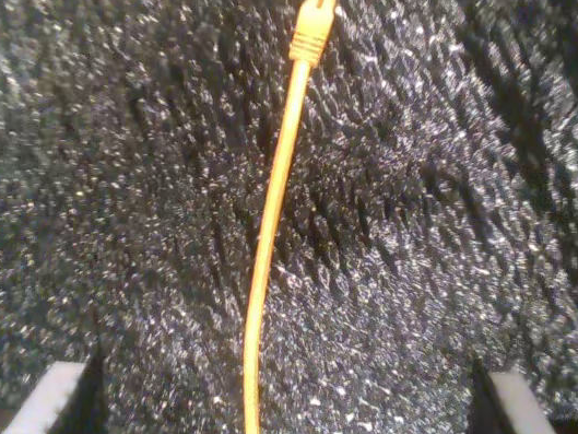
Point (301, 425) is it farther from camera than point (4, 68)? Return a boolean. true
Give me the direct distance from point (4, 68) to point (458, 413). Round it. roughly 9 inches
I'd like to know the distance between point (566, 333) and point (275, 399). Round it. roughly 5 inches
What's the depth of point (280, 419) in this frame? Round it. roughly 11 inches
